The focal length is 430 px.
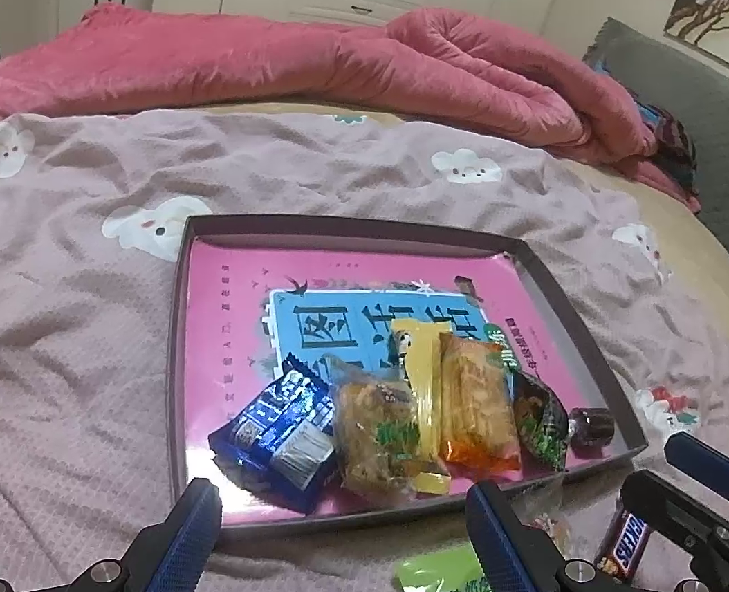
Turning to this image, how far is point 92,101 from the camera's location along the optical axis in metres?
0.465

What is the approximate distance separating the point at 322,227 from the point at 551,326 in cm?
20.8

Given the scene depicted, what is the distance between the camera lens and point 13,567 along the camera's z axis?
114 millimetres

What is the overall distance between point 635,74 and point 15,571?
7.051 feet

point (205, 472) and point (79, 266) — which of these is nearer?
point (205, 472)

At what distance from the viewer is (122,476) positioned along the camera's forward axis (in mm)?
171

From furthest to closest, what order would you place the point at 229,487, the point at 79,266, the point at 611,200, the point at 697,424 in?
the point at 611,200
the point at 697,424
the point at 79,266
the point at 229,487

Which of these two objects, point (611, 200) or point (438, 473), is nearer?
point (438, 473)

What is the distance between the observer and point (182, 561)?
7.4 centimetres

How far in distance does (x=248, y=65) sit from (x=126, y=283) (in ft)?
1.601

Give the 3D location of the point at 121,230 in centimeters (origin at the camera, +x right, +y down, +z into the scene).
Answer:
(-19.1, -6.0, 29.9)

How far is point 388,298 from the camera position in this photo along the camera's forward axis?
1.045 ft

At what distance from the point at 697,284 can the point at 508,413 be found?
2.167 ft

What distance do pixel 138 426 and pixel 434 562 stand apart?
0.168 m

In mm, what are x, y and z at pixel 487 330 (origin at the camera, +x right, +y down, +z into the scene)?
(96, 25, 324)

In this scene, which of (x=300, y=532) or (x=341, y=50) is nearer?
(x=300, y=532)

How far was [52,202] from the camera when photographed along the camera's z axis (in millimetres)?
302

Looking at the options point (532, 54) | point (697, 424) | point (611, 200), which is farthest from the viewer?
point (532, 54)

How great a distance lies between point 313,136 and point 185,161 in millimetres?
153

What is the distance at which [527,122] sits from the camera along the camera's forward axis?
2.565 ft

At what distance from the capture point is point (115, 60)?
513 mm

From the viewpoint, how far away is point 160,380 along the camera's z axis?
0.217m

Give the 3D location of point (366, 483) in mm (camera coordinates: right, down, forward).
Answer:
(1, 78, 168)
